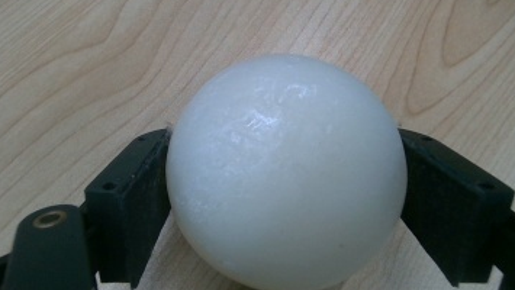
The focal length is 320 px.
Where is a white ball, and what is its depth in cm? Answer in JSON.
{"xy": [286, 170], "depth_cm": 6.7}
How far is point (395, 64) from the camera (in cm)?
12.6
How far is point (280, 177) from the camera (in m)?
0.067
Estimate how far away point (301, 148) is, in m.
0.068
